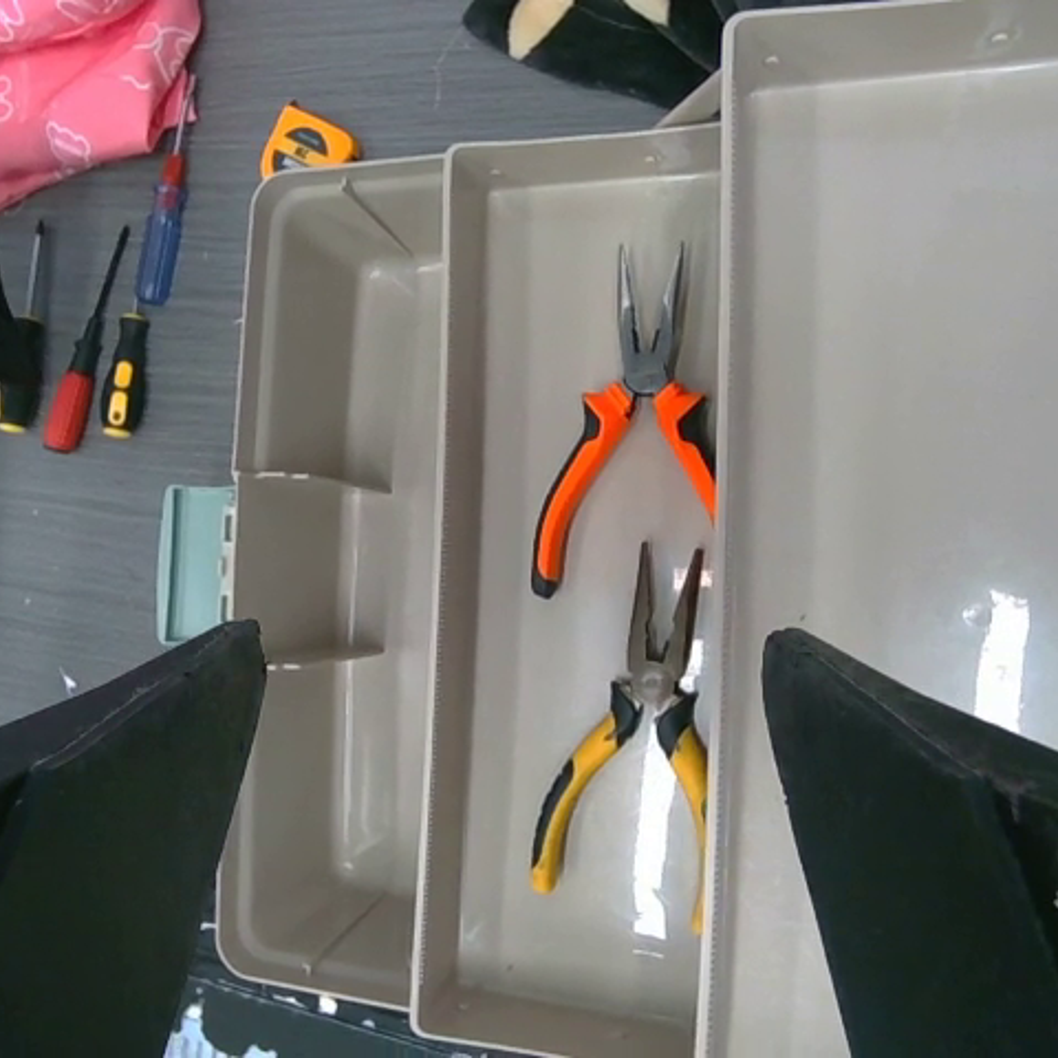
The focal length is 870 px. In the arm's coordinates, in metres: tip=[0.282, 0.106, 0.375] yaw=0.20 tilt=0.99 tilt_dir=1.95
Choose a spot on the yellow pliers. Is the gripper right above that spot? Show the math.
Yellow pliers: at (649, 684)
Going straight down, the gripper lands at: (663, 627)
Error right in the picture ≈ -0.006 m
Error up in the picture ≈ -0.024 m
Picture right, in the arm's axes = (cos(yaw), sin(yaw)) = (cos(0.20), sin(0.20)) = (0.980, 0.199)
Picture up, in the arm's axes = (-sin(yaw), cos(yaw)) = (-0.199, 0.980)
Move = error right × picture right + error up × picture up = -0.006 × (0.980, 0.199) + (-0.024) × (-0.199, 0.980) = (-0.001, -0.025) m
Goal = tip + move = (0.282, 0.106) + (-0.001, -0.025) = (0.281, 0.081) m
Distance to move = √((-0.001)² + (-0.025)²) = 0.025 m
Lined up (within 0.02 m)? 0.025 ≥ 0.02, so no
